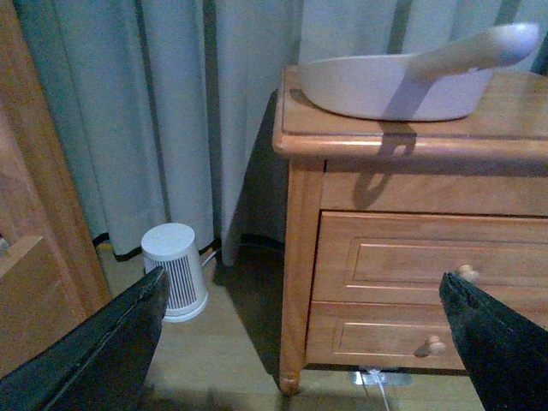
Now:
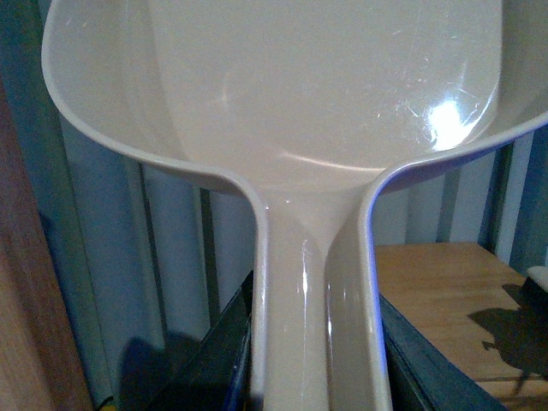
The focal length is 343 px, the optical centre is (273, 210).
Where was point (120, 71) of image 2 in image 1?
out of view
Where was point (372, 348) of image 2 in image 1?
moved
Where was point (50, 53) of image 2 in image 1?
out of view
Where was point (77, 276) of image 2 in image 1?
[77, 141]
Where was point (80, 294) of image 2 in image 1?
[82, 160]
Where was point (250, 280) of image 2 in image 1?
on the gripper
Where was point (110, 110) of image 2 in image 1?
out of view
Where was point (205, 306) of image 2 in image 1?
[210, 181]
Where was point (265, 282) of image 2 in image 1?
moved
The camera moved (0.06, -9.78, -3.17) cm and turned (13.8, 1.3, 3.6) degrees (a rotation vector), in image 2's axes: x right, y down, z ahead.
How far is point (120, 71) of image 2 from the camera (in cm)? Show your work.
Match in image 1: out of view, so can't triangulate
Depth by eye ≈ 17.8 cm
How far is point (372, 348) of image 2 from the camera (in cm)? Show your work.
Match in image 1: it moved, so can't triangulate
Depth by eye ≈ 6.7 cm
